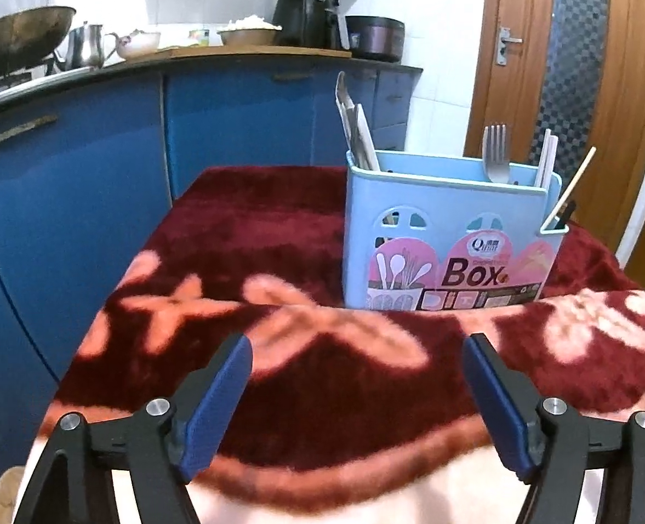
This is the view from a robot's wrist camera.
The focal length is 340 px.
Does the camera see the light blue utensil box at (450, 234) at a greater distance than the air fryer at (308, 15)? no
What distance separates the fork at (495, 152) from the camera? 245mm
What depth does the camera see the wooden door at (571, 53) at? 911mm
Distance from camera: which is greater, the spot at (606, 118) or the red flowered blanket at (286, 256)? the spot at (606, 118)
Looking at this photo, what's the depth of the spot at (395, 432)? 166mm
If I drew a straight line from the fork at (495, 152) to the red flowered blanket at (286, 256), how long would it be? 210mm
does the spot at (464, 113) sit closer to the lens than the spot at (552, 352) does no
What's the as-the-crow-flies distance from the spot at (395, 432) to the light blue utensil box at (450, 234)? 135mm
